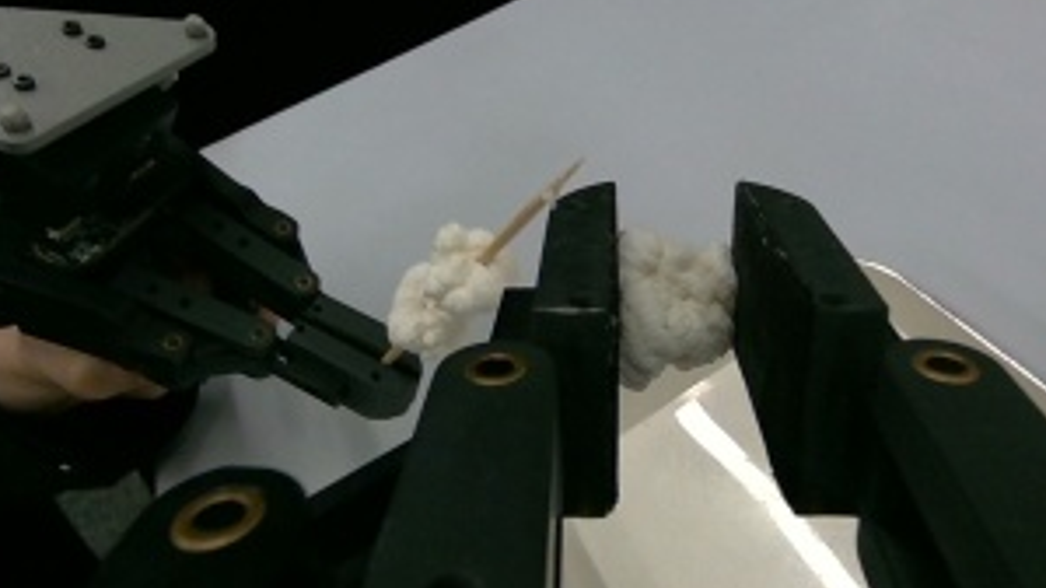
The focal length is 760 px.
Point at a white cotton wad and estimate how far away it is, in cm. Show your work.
Location: (676, 278)
Opposite edges: (676, 243), (676, 365)
Size in pixels = 365 - 243 = 122 px
Real size: about 1.5 cm
Depth = focal length * real size / size in pixels = 760 * 1.5 / 122 = 9.3 cm
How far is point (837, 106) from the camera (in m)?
0.36
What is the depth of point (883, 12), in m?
0.40
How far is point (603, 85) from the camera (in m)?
0.41
